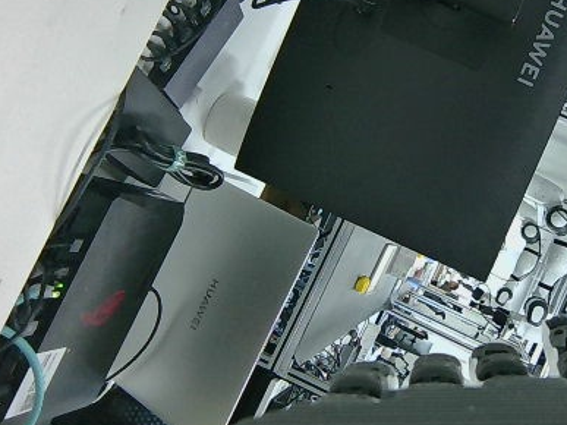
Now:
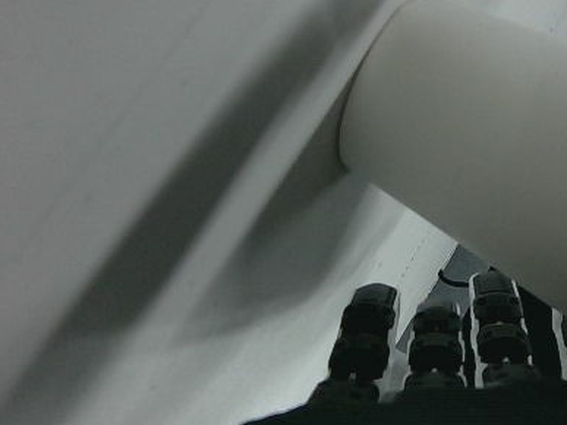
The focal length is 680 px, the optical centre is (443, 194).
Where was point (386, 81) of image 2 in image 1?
out of view
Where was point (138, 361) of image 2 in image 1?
out of view
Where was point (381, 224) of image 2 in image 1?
out of view
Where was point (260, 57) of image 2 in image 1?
out of view
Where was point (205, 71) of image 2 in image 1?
out of view
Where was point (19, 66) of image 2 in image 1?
out of view
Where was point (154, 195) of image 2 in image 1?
out of view
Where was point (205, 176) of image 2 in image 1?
out of view
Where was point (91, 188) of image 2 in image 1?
out of view
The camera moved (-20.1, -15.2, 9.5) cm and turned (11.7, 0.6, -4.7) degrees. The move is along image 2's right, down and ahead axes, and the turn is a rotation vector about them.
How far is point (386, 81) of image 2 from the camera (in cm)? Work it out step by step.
In image 1: out of view, so can't triangulate
Depth: about 15.5 cm
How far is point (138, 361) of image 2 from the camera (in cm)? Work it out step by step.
In image 1: out of view, so can't triangulate
Depth: about 13.9 cm
